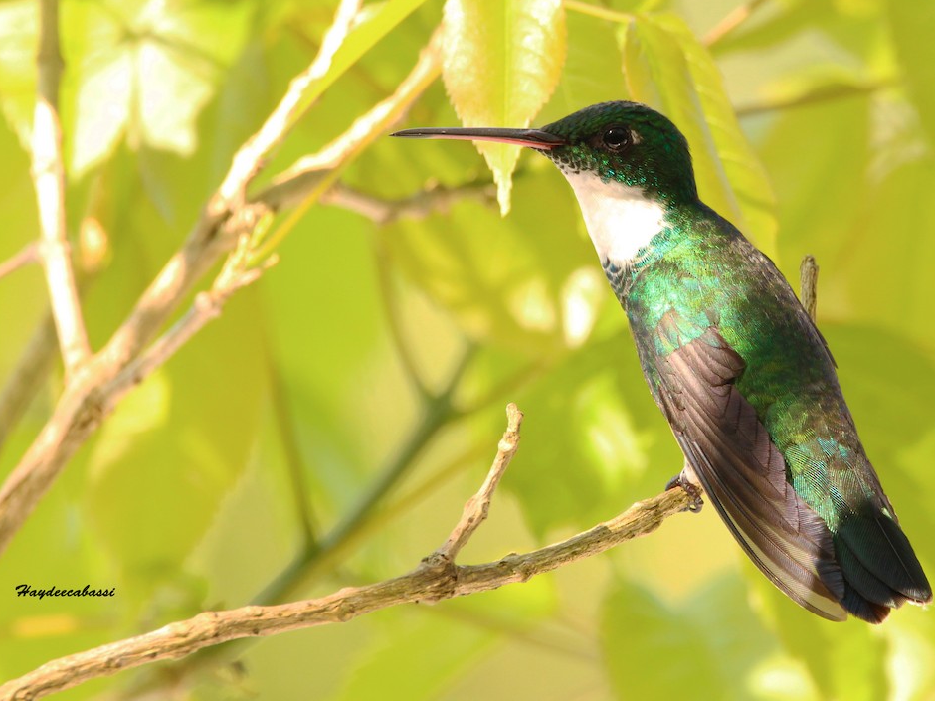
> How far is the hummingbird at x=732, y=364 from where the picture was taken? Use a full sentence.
The photo places the hummingbird at x=732, y=364 at a depth of 26.2 centimeters.
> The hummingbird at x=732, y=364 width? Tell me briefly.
The hummingbird at x=732, y=364 measures 2.4 centimeters across.
